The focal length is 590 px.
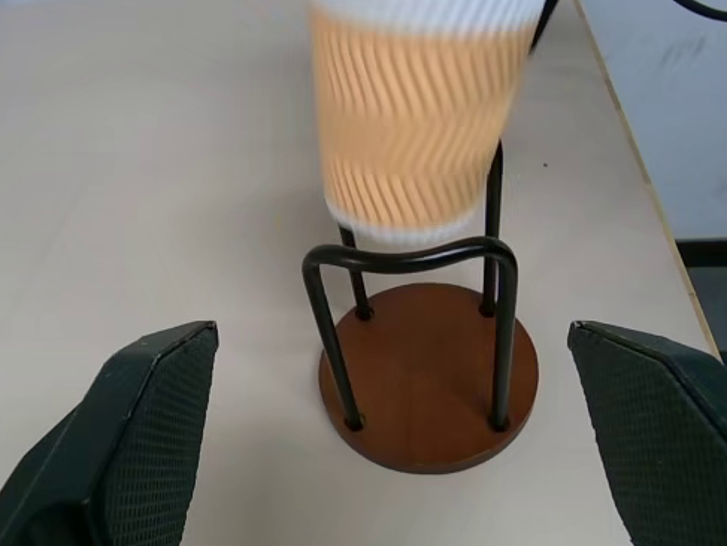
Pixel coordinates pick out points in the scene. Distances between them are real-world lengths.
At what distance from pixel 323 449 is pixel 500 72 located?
0.578ft

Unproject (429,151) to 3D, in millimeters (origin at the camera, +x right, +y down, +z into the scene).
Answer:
(21, -39, 191)

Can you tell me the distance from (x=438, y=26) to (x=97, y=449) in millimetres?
141

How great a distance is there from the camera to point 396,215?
210mm

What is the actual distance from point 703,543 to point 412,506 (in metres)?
0.190

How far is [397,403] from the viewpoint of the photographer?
27.0 cm

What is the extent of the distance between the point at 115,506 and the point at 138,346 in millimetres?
26

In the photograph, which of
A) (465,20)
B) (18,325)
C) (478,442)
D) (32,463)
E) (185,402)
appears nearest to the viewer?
(32,463)

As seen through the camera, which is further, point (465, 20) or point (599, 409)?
point (465, 20)

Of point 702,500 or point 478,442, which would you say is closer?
point 702,500

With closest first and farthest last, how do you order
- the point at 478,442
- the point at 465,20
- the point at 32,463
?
the point at 32,463 → the point at 465,20 → the point at 478,442

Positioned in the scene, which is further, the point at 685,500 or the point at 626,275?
the point at 626,275

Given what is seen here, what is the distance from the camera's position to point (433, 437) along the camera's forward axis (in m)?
0.257

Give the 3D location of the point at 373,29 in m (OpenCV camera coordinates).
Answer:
(0.003, -0.068, 0.165)

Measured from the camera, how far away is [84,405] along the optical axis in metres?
0.067

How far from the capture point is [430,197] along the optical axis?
0.671 ft

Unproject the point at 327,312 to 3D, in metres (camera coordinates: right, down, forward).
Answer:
(-0.013, 0.014, 0.212)

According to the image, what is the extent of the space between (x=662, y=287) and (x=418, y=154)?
0.607 ft

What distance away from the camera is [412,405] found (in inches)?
10.58

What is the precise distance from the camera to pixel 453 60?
0.169m

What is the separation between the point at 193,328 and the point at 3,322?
0.328 metres

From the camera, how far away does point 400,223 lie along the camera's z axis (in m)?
0.212

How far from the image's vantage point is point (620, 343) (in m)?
0.091
